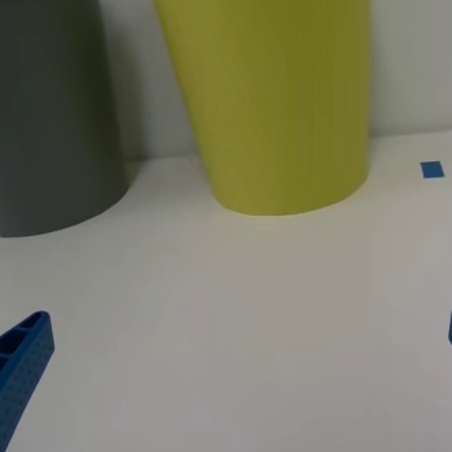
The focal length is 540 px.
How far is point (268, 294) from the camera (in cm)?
37.9
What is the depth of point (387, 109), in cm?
62.5
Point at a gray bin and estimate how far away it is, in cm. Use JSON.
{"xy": [29, 105], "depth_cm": 47.7}
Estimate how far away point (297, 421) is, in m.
0.273
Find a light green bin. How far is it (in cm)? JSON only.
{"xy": [275, 68], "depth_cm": 42.7}
